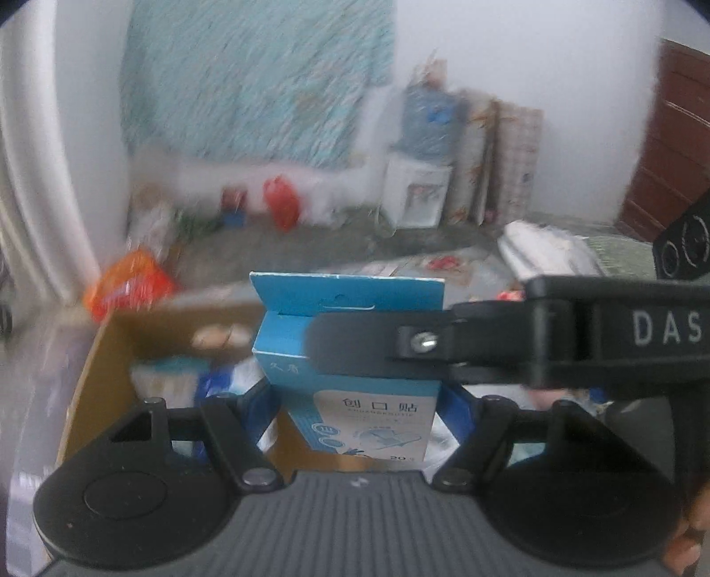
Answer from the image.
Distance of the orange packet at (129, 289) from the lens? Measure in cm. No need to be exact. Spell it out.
one hundred fifteen centimetres
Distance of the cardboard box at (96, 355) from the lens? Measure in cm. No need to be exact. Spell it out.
twenty-seven centimetres
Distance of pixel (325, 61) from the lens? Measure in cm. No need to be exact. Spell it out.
one hundred twenty-seven centimetres
